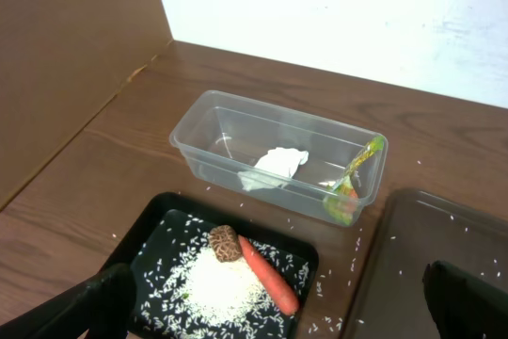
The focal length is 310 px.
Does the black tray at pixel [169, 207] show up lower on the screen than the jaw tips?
No.
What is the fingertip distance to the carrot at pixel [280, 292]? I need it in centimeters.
Around 32.7cm to the carrot at pixel [280, 292].
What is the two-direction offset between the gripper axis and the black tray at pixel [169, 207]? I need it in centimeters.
It's 18.1cm left and 19.9cm down.
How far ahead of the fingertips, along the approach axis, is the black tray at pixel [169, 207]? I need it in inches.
Something like 13.5in.
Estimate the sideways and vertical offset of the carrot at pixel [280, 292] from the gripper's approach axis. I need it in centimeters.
You'd move 0.1cm left and 24.6cm down.
